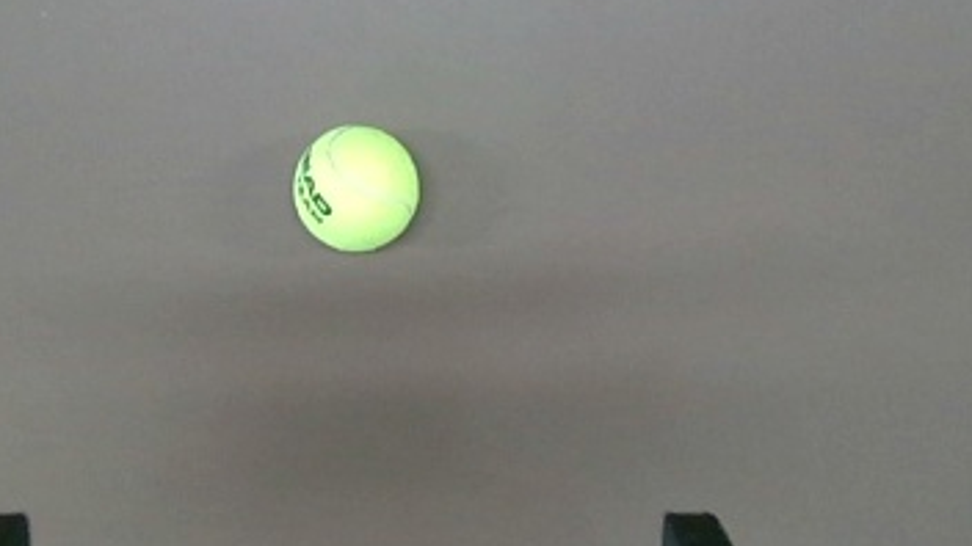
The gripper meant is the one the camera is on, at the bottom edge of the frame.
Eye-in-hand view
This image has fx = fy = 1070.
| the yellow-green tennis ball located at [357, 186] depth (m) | 0.547 |
